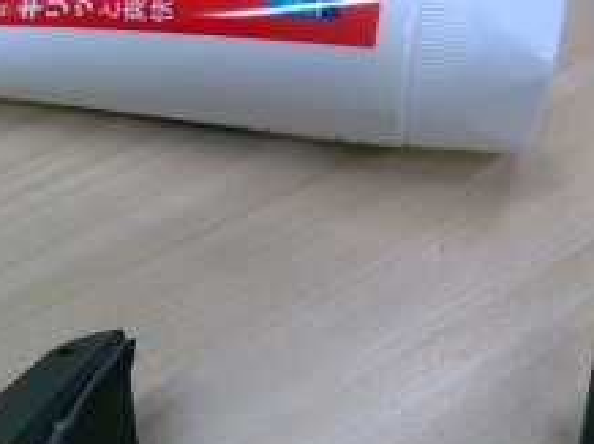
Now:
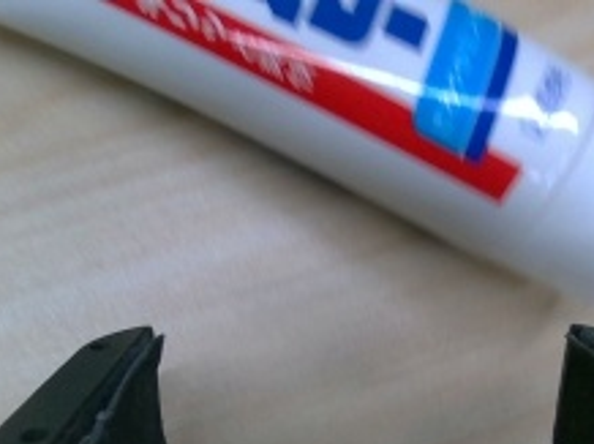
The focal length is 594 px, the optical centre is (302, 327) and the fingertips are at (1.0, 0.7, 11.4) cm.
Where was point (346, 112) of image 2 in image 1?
[207, 25]
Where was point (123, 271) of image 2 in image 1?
[54, 255]
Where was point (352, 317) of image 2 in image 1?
[293, 243]
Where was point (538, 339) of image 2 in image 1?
[503, 217]
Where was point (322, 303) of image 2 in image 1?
[259, 238]
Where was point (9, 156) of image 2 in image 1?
out of view
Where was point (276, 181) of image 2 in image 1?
[195, 153]
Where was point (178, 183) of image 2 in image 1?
[99, 175]
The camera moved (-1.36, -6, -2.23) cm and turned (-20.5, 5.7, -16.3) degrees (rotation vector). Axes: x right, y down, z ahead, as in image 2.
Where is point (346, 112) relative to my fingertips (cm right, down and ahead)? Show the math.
Same point in image 1: (207, 25)
Lens distortion: small
With the camera's turn undone = (207, 25) rotated by (20.5, -5.7, 16.3) degrees = (262, -360)
Disparity in y = -360 - 112 = -472 px
Pixels from centre = -360 - 327 = -687 px
Depth = (focal length * move down - pixels from centre * move ahead) / disparity = (594 * (-6) - (-687) * (-2.23)) / (-472) = (-3564 - 1532.01) / (-472) = -5096.01 / (-472) = 10.8 cm
Right of the camera = (x - centre x) * depth / focal length = (346 - 302) * 10.8 / 594 = 0.8 cm
Down from the camera = (y - centre y) * depth / focal length = (112 - 327) * 10.8 / 594 = -3.9 cm
From the fingertips = (right, down, depth) - fingertips = (0.8, -3.9, 10.8) - (1.0, 0.7, 11.4) = (-0.2, -4.6, -0.6) cm
Would closing now pinch that exact spot? no
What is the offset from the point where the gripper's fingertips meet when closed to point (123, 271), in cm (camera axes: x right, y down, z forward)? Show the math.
Same point in image 1: (54, 255)
Lens distortion: small
With the camera's turn undone = (54, 255) rotated by (20.5, -5.7, 16.3) degrees = (9, -84)
Disparity in y = -84 - 271 = -355 px
Pixels from centre = -84 - 327 = -411 px
Depth = (focal length * move down - pixels from centre * move ahead) / disparity = (594 * (-6) - (-411) * (-2.23)) / (-355) = (-3564 - 916.53) / (-355) = -4480.53 / (-355) = 12.6 cm
Right of the camera = (x - centre x) * depth / focal length = (123 - 302) * 12.6 / 594 = -3.8 cm
Down from the camera = (y - centre y) * depth / focal length = (271 - 327) * 12.6 / 594 = -1.2 cm
From the fingertips = (right, down, depth) - fingertips = (-3.8, -1.2, 12.6) - (1.0, 0.7, 11.4) = (-4.8, -1.9, 1.2) cm
Would closing now pinch that exact spot? no
